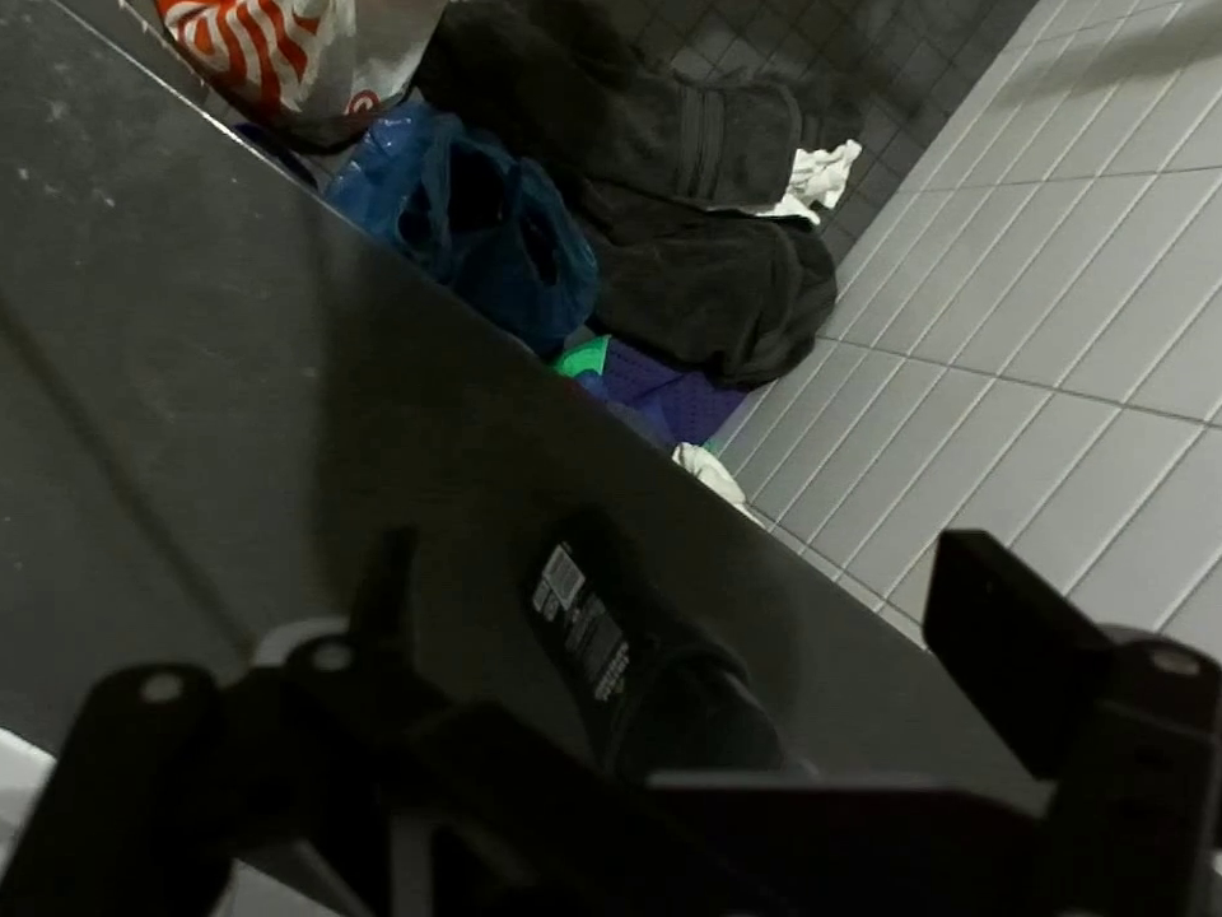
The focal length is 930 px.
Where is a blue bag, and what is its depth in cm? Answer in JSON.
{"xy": [504, 242], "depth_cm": 99.0}
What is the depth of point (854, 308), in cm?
120.9
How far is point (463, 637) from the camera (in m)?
0.338
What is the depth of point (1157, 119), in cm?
91.5
